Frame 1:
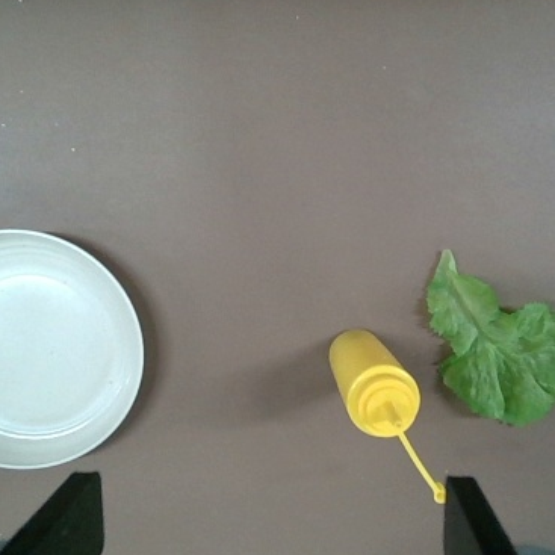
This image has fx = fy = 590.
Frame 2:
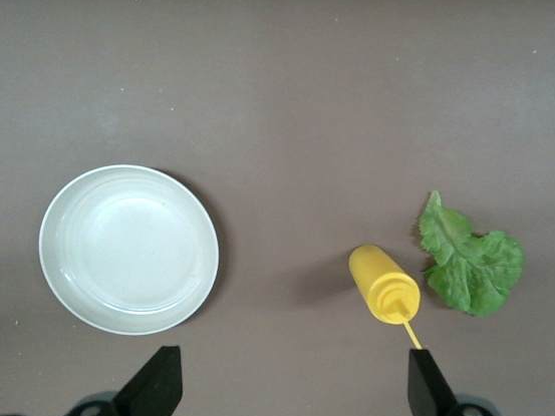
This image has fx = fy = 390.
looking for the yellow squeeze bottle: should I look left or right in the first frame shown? Right.
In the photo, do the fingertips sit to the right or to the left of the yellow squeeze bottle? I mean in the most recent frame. Left.
